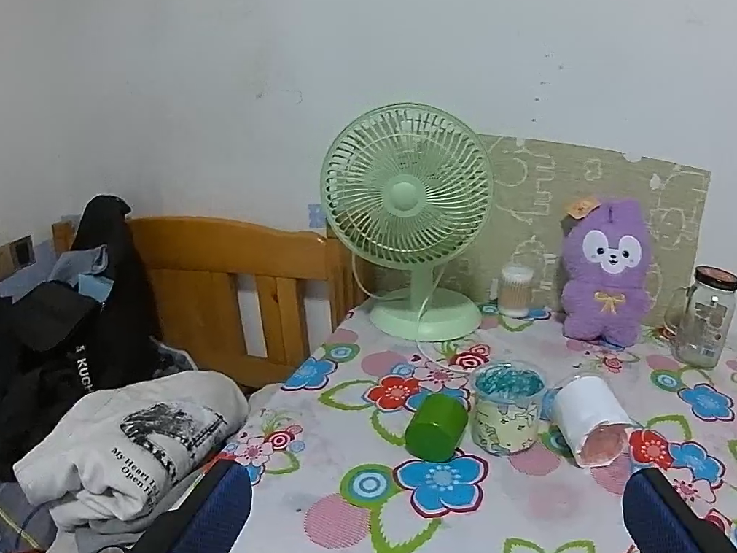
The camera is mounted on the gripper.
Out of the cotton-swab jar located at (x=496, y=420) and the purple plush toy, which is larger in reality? the purple plush toy
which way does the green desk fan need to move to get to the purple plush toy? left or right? right
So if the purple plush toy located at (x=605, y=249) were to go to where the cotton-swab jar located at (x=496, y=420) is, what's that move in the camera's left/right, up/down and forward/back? left: 20.0 cm; down: 20.9 cm; back: 21.9 cm
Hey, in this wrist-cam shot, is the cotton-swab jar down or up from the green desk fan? down
